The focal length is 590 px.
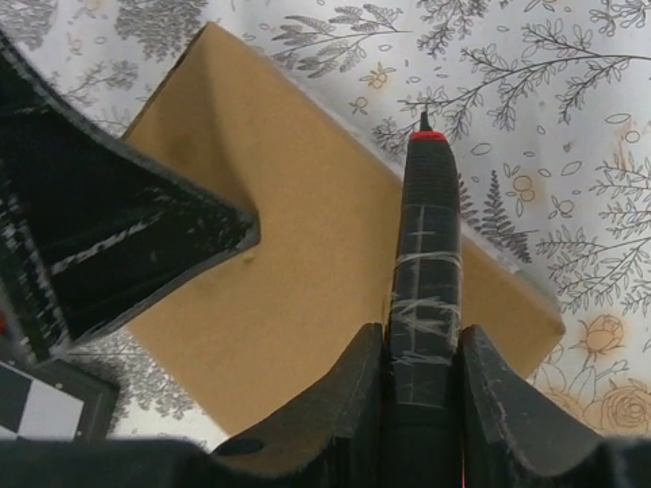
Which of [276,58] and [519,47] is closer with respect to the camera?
[519,47]

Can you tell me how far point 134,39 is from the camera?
0.365 meters

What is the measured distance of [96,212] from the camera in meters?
0.185

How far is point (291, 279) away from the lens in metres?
0.220

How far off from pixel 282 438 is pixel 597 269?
9.19 inches

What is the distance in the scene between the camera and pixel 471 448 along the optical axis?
0.351 ft

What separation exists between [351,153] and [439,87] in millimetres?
107

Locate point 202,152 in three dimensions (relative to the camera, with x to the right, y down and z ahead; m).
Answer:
(-0.046, -0.035, 0.237)

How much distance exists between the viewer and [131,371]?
0.367 m

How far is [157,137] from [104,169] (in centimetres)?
6.4

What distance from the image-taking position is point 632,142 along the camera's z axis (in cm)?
26.1

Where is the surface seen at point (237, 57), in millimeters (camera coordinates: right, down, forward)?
(-32, -71, 233)

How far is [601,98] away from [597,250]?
74 mm

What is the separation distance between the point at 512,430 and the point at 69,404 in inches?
13.13

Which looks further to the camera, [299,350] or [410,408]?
[299,350]

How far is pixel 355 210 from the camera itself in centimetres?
21.2

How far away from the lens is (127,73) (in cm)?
36.7

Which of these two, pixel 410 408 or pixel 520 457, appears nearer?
pixel 520 457

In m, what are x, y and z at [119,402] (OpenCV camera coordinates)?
(-0.120, 0.095, 0.370)

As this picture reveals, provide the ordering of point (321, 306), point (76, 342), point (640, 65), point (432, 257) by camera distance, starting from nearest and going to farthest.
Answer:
point (432, 257), point (76, 342), point (321, 306), point (640, 65)

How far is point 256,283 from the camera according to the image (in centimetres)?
22.6

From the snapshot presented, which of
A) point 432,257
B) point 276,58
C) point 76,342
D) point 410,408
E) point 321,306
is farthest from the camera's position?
point 276,58

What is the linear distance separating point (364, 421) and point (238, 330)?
0.135 metres
